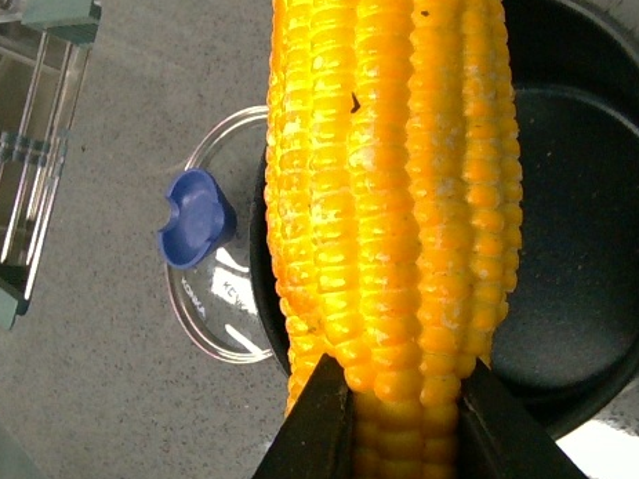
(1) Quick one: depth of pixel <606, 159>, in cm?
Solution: 22.5
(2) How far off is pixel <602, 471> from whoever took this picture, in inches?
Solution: 8.5
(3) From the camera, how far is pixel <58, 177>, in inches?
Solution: 22.9
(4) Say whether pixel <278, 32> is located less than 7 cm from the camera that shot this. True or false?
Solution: false
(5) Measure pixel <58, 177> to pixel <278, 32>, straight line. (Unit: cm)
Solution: 55.0
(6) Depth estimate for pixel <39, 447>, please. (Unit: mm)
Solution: 523
